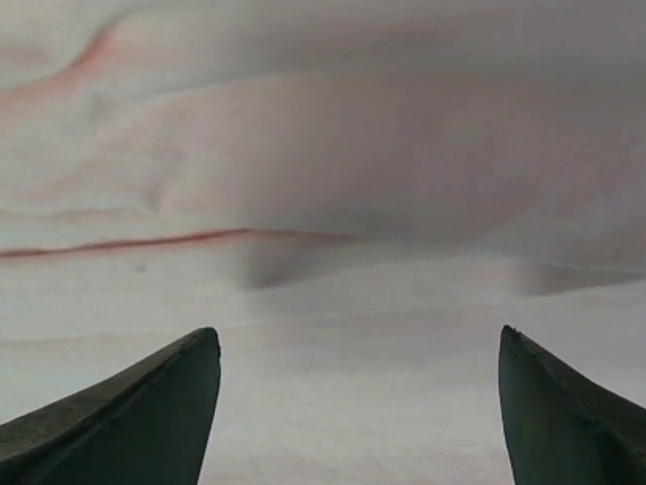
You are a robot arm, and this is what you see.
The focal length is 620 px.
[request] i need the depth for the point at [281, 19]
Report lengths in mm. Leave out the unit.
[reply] 131
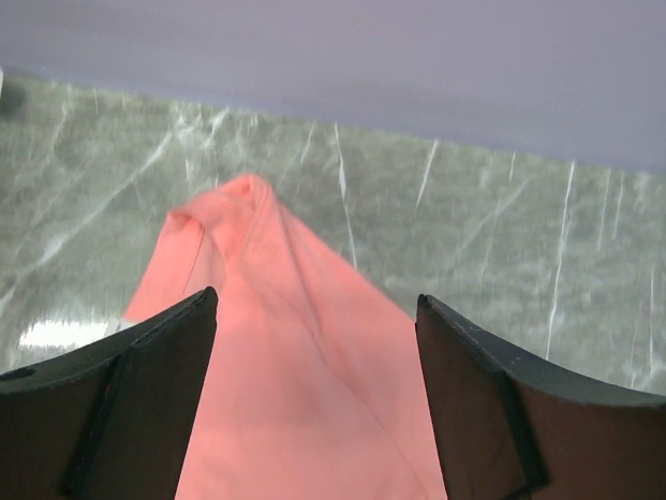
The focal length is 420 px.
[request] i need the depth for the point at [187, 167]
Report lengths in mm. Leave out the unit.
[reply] 302
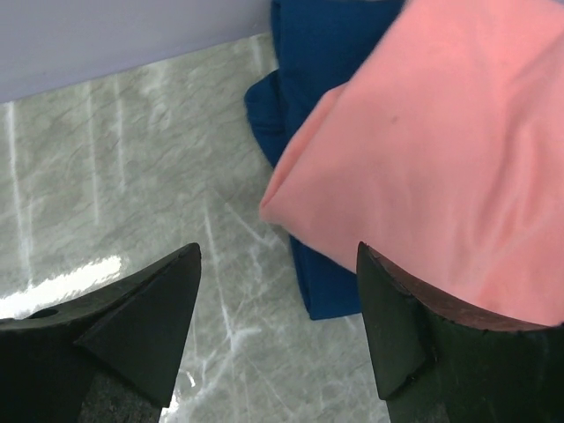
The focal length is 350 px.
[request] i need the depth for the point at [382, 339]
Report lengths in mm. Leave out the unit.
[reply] 106
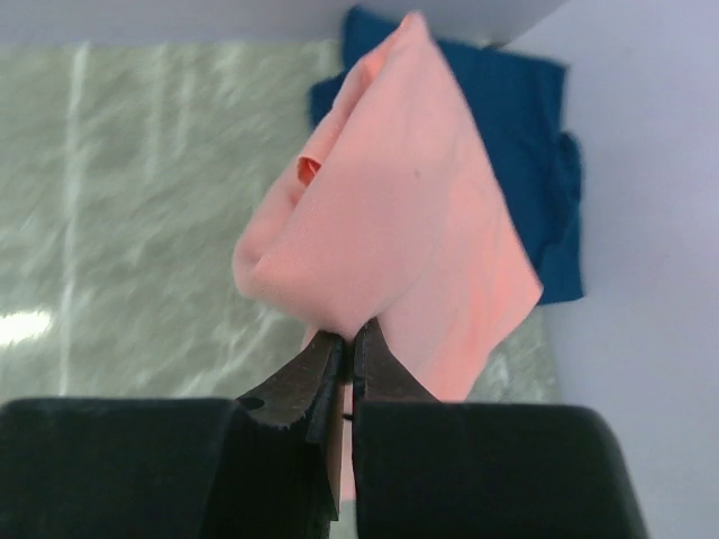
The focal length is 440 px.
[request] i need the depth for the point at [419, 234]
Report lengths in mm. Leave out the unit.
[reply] 153
